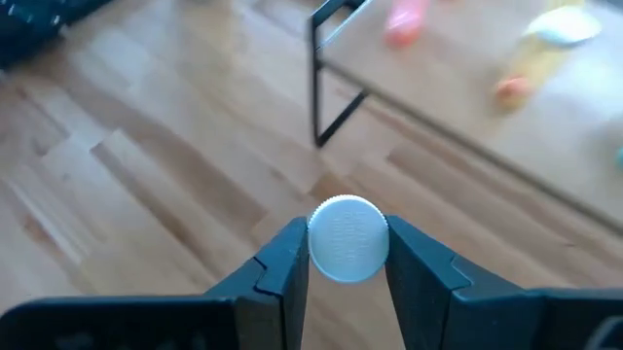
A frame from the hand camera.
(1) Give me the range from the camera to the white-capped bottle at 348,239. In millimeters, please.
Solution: 96 millimeters
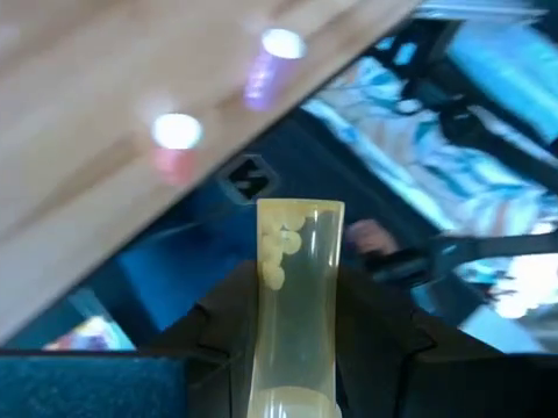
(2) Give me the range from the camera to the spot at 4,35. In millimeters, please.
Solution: 145 millimeters
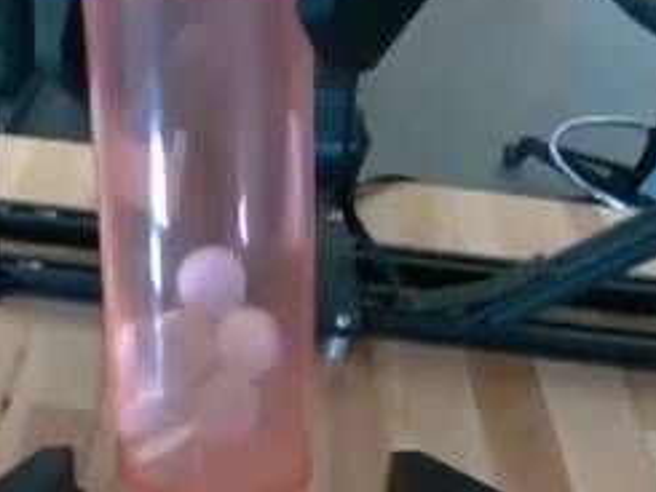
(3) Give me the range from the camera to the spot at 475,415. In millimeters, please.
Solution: 518 millimeters
